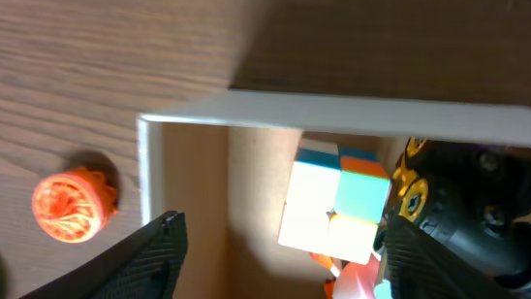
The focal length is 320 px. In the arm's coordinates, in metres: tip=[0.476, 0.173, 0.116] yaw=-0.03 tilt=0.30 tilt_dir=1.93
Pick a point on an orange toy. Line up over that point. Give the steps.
Orange toy: at (75, 197)
Going straight down, the gripper lands at: (299, 172)
Offset right in the picture ≈ -0.159 m
Offset up in the picture ≈ -0.036 m
Picture right, in the arm's axes = (cos(yaw), sin(yaw)) = (cos(-0.03), sin(-0.03)) = (1.000, -0.030)
Picture up, in the arm's axes = (-sin(yaw), cos(yaw)) = (0.030, 1.000)
Move = offset right * picture right + offset up * picture up = -0.159 * (1.000, -0.030) + (-0.036) * (0.030, 1.000) = (-0.160, -0.031) m
New position = tip + move = (0.476, 0.173) + (-0.160, -0.031) = (0.316, 0.142) m
Distance to move = sqrt((-0.160)^2 + (-0.031)^2) = 0.163 m
Lined up before the move (within 0.02 m)? 0.163 >= 0.02, so no
